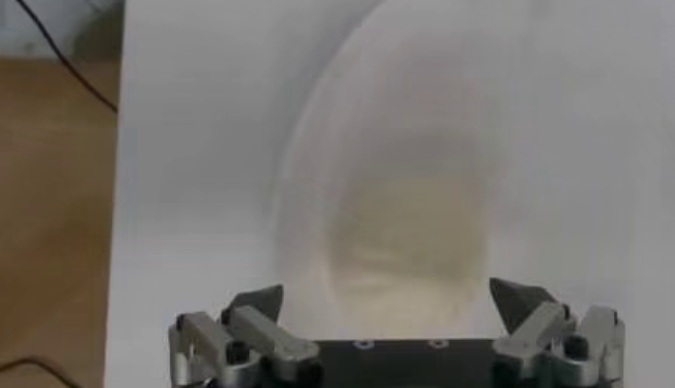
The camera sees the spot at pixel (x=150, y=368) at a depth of 11 in.
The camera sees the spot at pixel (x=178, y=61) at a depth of 10 in.
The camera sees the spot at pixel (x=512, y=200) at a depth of 11 in.
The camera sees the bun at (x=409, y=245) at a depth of 11 in.
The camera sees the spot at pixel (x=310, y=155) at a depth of 10 in.
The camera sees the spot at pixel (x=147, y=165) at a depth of 10 in.
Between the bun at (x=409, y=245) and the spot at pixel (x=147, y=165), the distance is 6 in.
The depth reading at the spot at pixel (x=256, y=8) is 10 in.
